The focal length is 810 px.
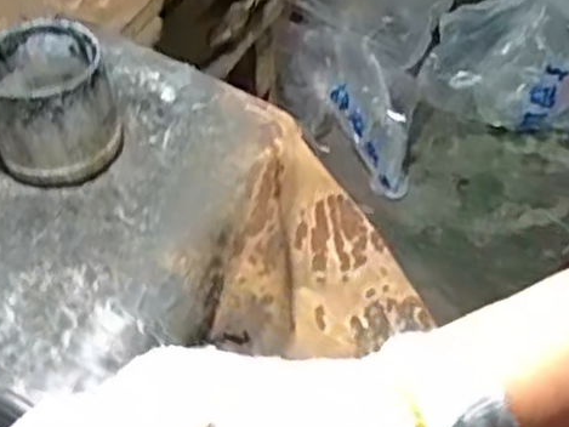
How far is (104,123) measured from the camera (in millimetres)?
593

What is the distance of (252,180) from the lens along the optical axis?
1.930 ft

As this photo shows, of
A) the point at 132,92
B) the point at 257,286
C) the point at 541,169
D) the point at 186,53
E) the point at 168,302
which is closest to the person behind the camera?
the point at 168,302

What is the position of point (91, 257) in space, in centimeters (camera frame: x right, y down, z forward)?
(-13.0, 3.0, 54.5)

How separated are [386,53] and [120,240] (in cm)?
96.0

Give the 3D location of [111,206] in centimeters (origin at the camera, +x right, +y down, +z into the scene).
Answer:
(-12.5, -0.5, 58.1)

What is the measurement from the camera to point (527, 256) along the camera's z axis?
4.035 feet

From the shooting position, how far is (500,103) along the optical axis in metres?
1.386

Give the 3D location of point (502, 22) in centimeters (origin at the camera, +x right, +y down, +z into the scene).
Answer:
(35.5, -31.1, 133.3)

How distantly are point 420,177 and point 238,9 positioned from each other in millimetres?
464

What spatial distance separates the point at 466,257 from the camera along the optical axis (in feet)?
4.043

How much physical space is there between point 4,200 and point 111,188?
0.080 m

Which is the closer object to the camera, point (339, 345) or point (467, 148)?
point (339, 345)

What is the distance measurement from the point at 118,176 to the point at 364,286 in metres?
0.205

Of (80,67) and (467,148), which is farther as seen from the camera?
(467,148)

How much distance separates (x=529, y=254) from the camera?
1233mm

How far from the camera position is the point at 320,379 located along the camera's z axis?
0.875ft

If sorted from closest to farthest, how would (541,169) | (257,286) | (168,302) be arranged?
(168,302) → (257,286) → (541,169)

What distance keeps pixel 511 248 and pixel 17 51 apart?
2.805ft

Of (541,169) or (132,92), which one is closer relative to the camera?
(132,92)

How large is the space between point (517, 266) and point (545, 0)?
16.55 inches

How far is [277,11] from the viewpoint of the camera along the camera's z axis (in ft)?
4.186

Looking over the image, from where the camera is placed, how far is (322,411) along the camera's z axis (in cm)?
25.0
